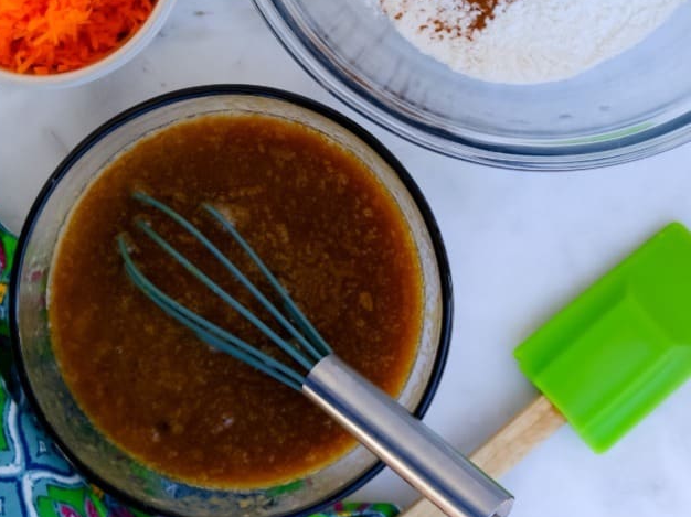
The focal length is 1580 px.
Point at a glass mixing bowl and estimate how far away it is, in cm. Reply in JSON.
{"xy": [41, 336], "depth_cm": 71.9}
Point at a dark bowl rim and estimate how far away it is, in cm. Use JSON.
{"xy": [194, 96], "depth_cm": 71.3}
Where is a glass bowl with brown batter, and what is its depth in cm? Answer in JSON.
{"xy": [172, 377], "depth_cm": 70.9}
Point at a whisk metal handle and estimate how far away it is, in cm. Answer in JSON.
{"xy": [408, 445], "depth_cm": 60.2}
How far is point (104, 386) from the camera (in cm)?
71.5
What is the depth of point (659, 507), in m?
0.785
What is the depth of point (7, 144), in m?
0.766
